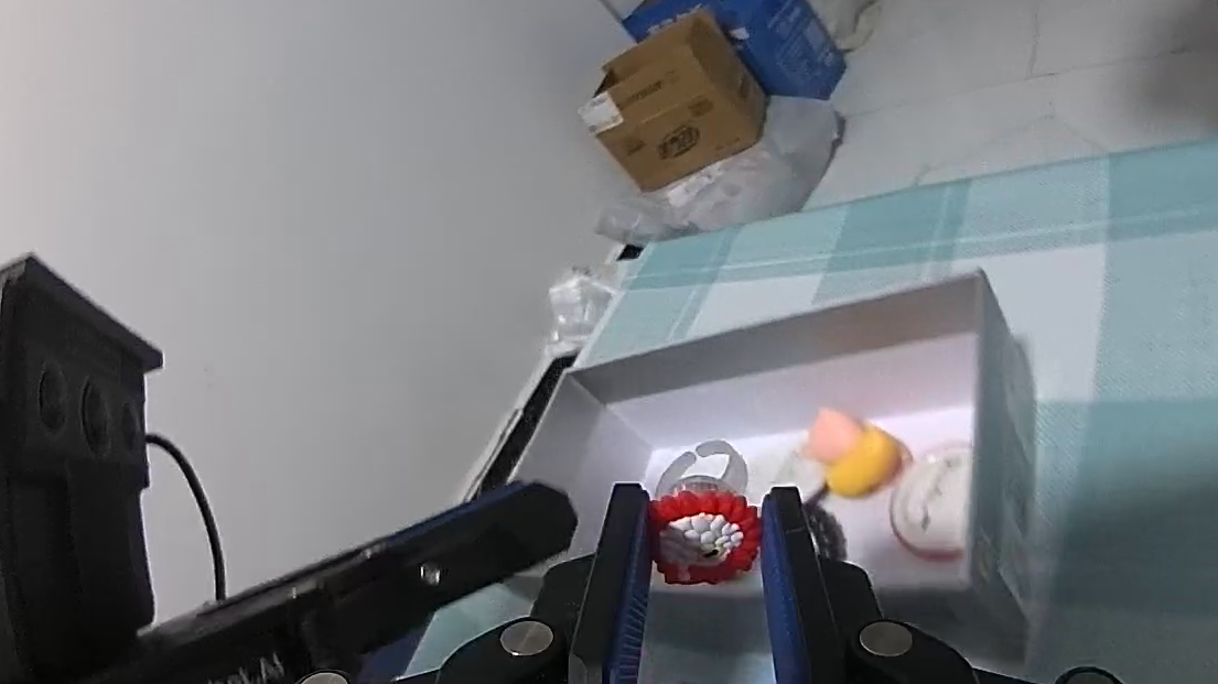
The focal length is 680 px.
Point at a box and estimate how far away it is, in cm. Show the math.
Position in the image: (680, 104)
Edges: (611, 151), (741, 62)
Size in the image = √((741 − 611)² + (151 − 62)²) = 158 px
Physical size ≈ 28.4 cm
Distance = focal length × physical size / size in the image = 680 × 28.4 / 158 = 122.2 cm
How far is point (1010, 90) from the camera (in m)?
1.043
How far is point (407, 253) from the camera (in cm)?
100.5
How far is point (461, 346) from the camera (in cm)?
107.6
